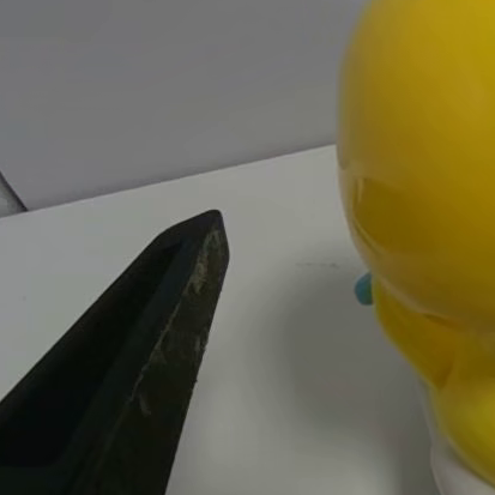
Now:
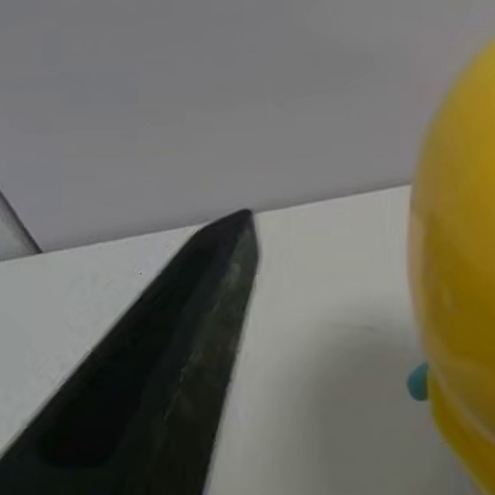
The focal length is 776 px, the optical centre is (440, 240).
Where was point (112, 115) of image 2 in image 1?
[87, 78]
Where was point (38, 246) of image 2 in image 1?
[24, 204]
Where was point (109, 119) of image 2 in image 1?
[85, 82]
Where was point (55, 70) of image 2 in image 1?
[32, 36]
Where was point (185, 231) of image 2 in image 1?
[160, 187]
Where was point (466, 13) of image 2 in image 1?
out of view
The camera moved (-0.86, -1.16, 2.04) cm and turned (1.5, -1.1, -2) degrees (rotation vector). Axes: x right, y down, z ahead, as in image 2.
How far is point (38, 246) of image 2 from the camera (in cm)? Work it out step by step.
Same point in image 1: (24, 204)
Lens distortion: small
Corrected for the turn = (24, 204) rotated by (-1.5, 1.1, 2) degrees = (45, 211)
Shift in y = 211 - 246 = -35 px
Pixels from centre = 211 - 240 = -29 px
Depth = (focal length * move down - pixels from centre * move ahead) / shift = (776 * (-1.16) - (-29) * 2.04) / (-35) = (-900.16 - (-59.16)) / (-35) = -841 / (-35) = 24.0 cm
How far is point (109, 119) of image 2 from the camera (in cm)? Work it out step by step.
Same point in image 1: (85, 82)
Lens distortion: small
Corrected for the turn = (85, 82) rotated by (-1.5, 1.1, 2) degrees = (110, 92)
Shift in y = 92 - 119 = -27 px
Pixels from centre = 92 - 240 = -148 px
Depth = (focal length * move down - pixels from centre * move ahead) / shift = (776 * (-1.16) - (-148) * 2.04) / (-27) = (-900.16 - (-301.92)) / (-27) = -598.24 / (-27) = 22.2 cm
